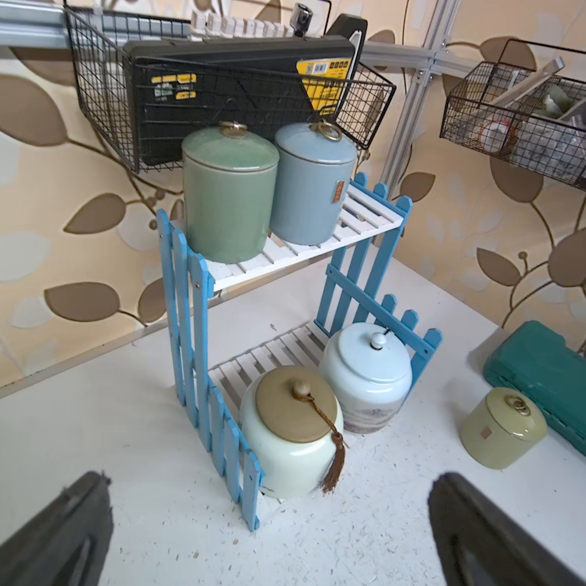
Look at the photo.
1. how far up or down should you move the gripper, in its own frame, to line up on the dark green canister at pixel x=229, y=157?
up 6.3 cm
2. Looking at the image, is the white-blue canister at pixel x=316, y=161 situated on the gripper's left or right?
right
3. In which lateral direction, left or right, does the dark green canister at pixel x=229, y=157 sit relative to the gripper?
left
4. What is the depth gap between the gripper fingertips and the dark green canister at pixel x=229, y=157, along the approach direction only?
20.9 cm
